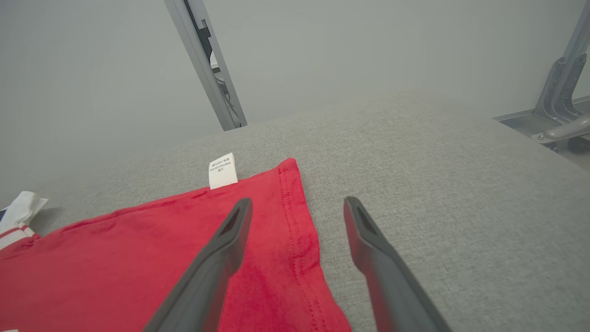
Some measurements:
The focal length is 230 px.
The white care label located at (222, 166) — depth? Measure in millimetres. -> Around 210 mm
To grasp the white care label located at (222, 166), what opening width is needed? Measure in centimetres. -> Around 2.5 cm
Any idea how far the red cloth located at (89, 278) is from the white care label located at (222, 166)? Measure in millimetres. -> Around 129 mm
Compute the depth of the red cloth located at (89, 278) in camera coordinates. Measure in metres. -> Around 0.160 m
